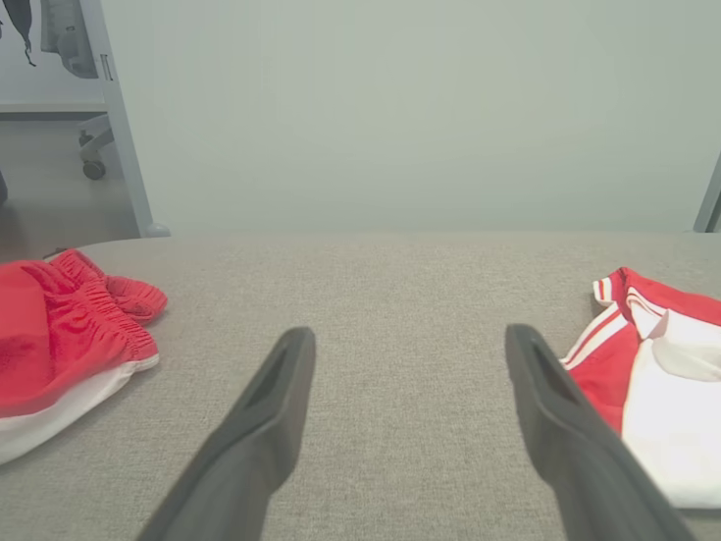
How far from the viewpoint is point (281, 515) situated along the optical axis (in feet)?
0.758

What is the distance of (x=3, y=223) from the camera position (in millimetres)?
1647

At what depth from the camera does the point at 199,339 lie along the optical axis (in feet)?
1.155

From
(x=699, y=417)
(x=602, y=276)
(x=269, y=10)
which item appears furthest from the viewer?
(x=269, y=10)

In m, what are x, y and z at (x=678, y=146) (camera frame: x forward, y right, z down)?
(0.767, 0.533, -0.211)

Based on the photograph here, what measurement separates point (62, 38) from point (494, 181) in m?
1.753

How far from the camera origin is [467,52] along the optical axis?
720 mm

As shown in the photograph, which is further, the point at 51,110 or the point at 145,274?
the point at 51,110

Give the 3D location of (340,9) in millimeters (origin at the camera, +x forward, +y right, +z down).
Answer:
(704, -26, -364)

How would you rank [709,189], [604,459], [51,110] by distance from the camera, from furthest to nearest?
[51,110], [709,189], [604,459]

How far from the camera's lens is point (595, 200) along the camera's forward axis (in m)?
0.819

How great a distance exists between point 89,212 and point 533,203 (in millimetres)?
1493

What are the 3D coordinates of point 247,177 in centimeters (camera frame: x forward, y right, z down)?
(83.4, -18.3, -15.1)

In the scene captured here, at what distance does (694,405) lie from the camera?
0.237m

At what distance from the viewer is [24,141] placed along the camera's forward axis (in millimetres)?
2445

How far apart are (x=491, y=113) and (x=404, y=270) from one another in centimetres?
43.9

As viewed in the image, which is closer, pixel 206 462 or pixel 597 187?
pixel 206 462

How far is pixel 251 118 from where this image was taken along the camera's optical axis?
784 millimetres

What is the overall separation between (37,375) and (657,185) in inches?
35.21

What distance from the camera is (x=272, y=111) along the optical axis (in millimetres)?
778

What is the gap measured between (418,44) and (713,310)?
0.558m

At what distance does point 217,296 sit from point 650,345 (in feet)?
1.047

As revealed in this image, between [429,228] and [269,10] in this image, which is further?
[429,228]
